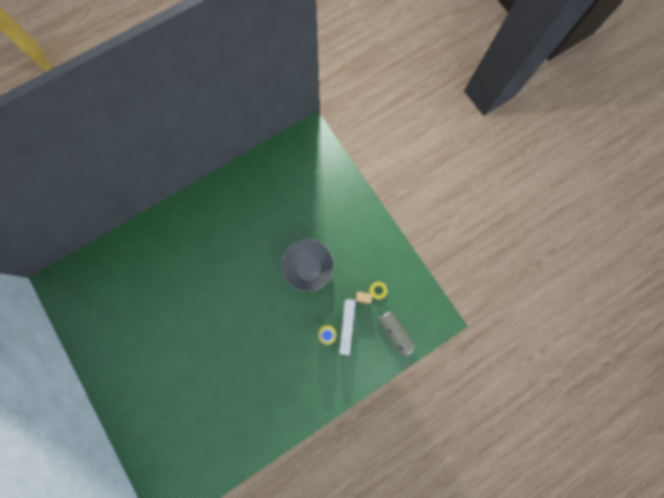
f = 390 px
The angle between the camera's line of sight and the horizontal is 79°.
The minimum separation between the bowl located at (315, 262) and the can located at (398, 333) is 18.9 cm.
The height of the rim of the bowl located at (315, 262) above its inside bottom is 7.1 cm.
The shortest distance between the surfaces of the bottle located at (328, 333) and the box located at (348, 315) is 1.6 cm.
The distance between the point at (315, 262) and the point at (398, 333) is 33.6 cm.
